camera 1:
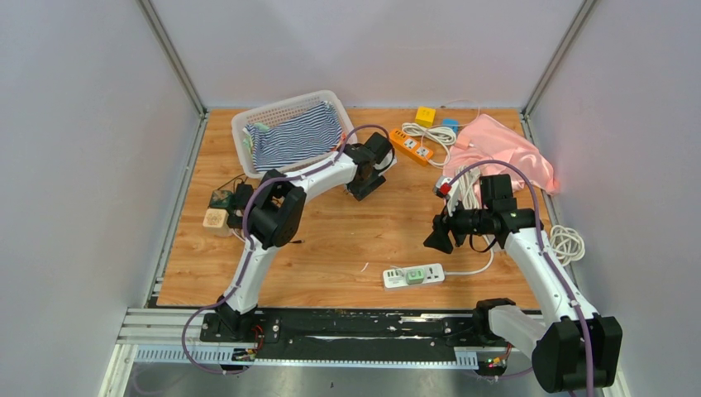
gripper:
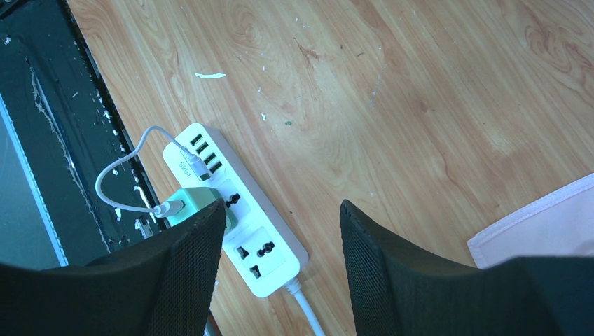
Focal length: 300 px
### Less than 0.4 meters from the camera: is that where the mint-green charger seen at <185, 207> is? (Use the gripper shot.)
yes

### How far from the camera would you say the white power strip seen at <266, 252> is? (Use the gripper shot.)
0.246 meters

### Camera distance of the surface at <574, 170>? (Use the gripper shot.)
0.224 meters

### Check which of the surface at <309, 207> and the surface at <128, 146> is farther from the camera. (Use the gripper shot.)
the surface at <128, 146>

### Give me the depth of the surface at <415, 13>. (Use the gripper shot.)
0.256 meters

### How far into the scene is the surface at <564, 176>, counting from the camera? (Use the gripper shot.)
0.225 meters

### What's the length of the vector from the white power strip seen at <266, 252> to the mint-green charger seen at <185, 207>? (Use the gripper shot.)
0.076 meters

